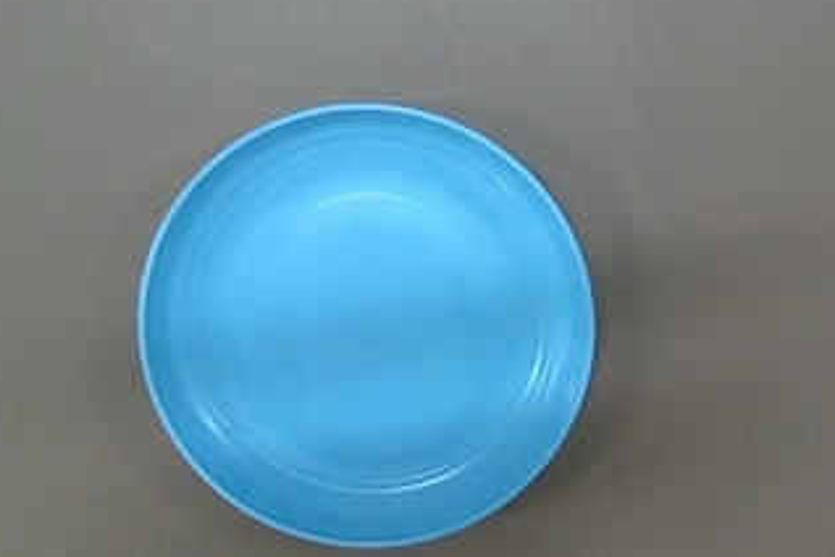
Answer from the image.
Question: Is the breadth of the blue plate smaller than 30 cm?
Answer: yes

